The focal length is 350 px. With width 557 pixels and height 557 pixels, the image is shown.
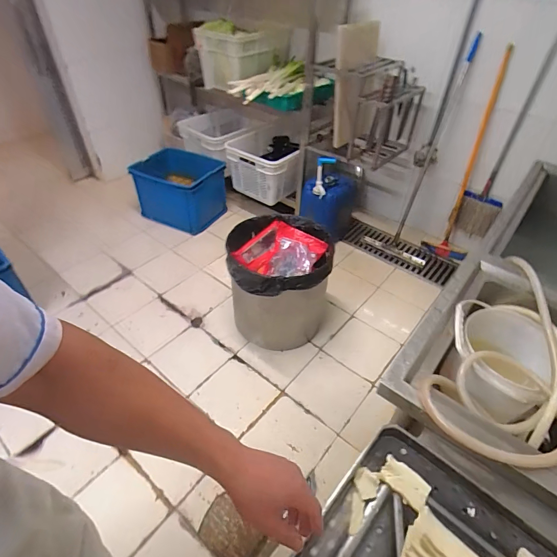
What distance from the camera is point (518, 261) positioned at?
1.037 meters

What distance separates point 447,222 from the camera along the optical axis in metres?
2.241

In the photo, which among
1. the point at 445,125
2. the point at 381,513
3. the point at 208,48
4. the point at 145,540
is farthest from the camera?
the point at 445,125

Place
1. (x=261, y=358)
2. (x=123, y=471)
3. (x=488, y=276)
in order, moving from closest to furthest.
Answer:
(x=488, y=276)
(x=123, y=471)
(x=261, y=358)

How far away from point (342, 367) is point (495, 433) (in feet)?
3.252

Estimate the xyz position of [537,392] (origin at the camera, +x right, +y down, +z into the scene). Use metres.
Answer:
(0.582, 0.255, 0.792)

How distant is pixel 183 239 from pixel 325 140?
40.91 inches

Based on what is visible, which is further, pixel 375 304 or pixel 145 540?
pixel 375 304

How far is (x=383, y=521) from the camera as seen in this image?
597mm

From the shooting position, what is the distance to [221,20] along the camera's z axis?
65.73 inches

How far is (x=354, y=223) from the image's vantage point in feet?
7.995

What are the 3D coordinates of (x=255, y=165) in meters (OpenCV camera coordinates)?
(-0.135, -0.671, 2.100)

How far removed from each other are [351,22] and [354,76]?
0.697 feet

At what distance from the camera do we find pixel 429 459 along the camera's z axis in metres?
0.653

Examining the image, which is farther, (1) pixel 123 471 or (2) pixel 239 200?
(2) pixel 239 200

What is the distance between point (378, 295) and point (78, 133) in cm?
224.4

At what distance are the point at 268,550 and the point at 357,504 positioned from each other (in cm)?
76.8

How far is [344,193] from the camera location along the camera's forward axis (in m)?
2.278

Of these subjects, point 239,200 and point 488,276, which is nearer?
point 488,276

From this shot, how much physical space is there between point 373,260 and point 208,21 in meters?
1.555

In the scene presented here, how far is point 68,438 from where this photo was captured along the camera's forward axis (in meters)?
1.365

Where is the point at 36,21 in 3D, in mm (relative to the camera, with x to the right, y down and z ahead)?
(-1407, -1490, 2045)

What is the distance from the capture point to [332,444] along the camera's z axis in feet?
4.670
